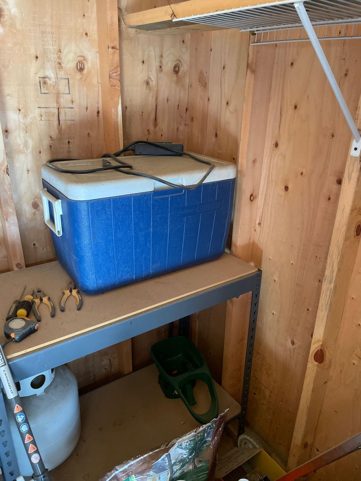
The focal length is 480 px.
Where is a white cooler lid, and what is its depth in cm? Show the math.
Position in the image: (132, 183)
Opposite edges: (44, 180), (235, 167)
Span in pixels = √((235 − 44)² + (180 − 167)²) = 191 px
True span ≈ 55.4 cm
Distance = focal length × true span ÷ span in pixels = 480 × 55.4 ÷ 191 = 139.2 cm
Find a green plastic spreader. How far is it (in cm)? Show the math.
Position in the image: (183, 373)
Opposite edges: (163, 339), (211, 419)
Span in pixels = √((211 − 163)² + (419 − 339)²) = 93 px
True span ≈ 37.1 cm
Distance = focal length × true span ÷ span in pixels = 480 × 37.1 ÷ 93 = 191.5 cm
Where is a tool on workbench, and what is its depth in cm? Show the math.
Position in the image: (18, 329)
Opposite edges: (5, 334), (36, 322)
Span in pixels = √((36 − 5)² + (334 − 322)²) = 33 px
True span ≈ 8.9 cm
Distance = focal length × true span ÷ span in pixels = 480 × 8.9 ÷ 33 = 129.5 cm
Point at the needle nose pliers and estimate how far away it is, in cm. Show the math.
Position in the image: (43, 300)
Opposite edges: (37, 288), (41, 320)
Span in pixels = √((41 − 37)² + (320 − 288)²) = 32 px
True span ≈ 9.1 cm
Distance = focal length × true span ÷ span in pixels = 480 × 9.1 ÷ 32 = 136.5 cm
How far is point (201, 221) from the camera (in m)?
1.519
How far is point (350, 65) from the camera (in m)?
1.301
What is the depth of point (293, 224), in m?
1.562
